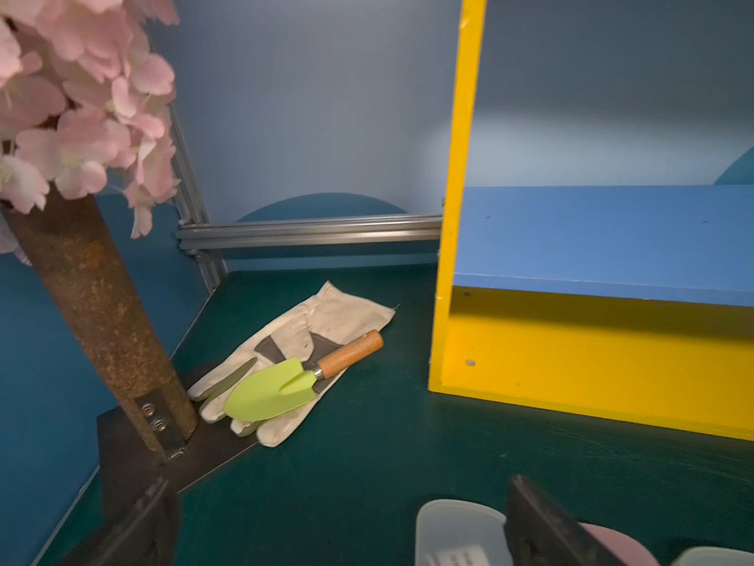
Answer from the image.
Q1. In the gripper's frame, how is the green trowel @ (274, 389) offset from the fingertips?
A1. Move the gripper 7.5cm to the left, 16.5cm down and 22.2cm forward.

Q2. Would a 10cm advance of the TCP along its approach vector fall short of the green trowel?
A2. yes

